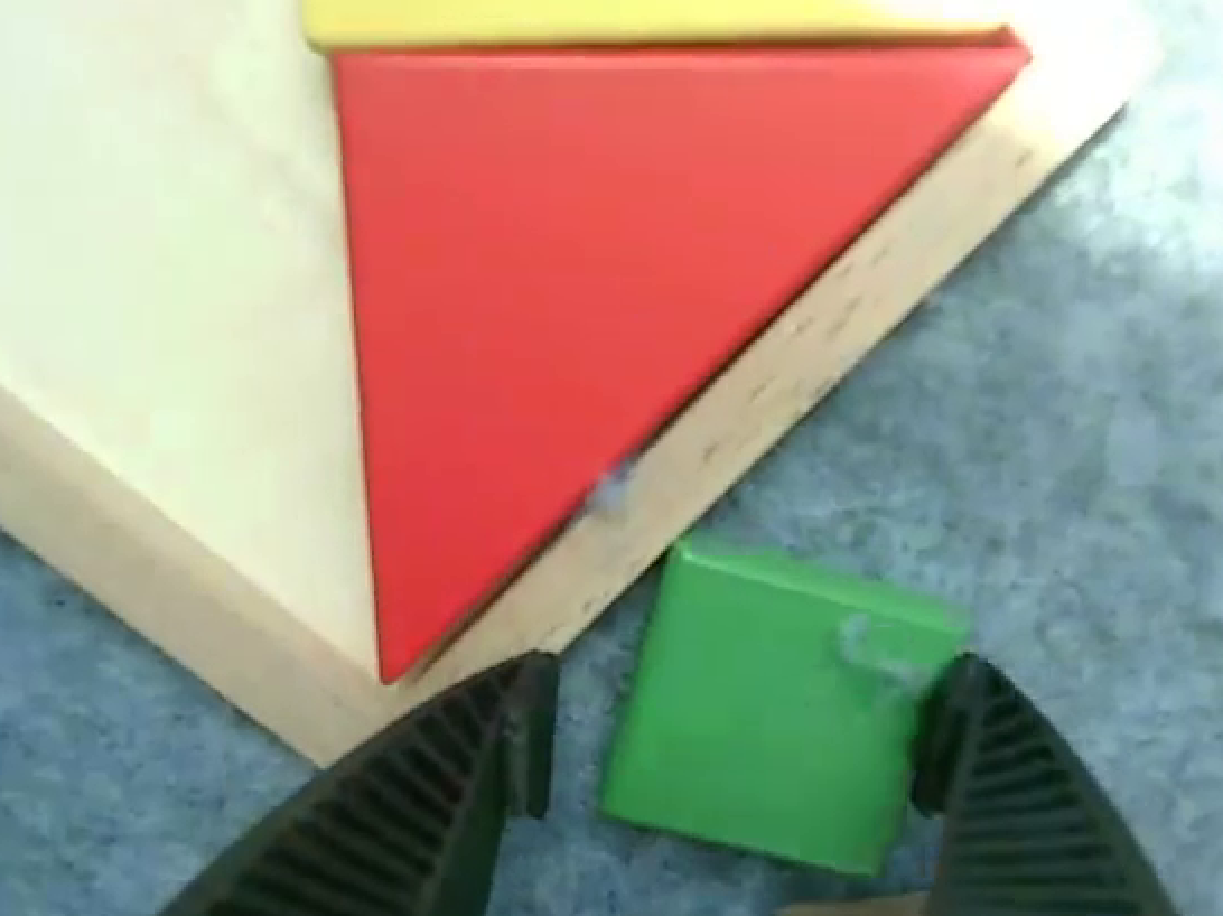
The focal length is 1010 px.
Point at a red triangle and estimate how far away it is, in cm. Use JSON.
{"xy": [543, 283], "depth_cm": 10.0}
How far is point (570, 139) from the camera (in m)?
0.096
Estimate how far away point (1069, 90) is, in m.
0.096
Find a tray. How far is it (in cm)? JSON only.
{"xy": [72, 283], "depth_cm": 10.9}
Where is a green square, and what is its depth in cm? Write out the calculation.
Pixel: (776, 697)
Edges: (757, 852), (827, 569)
Apparent size = √((827 − 757)² + (852 − 569)²) = 292 px
Actual size ≈ 3.5 cm
Depth = focal length × actual size ÷ apparent size = 1010 × 3.5 ÷ 292 = 12.1 cm
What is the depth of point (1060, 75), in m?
0.095
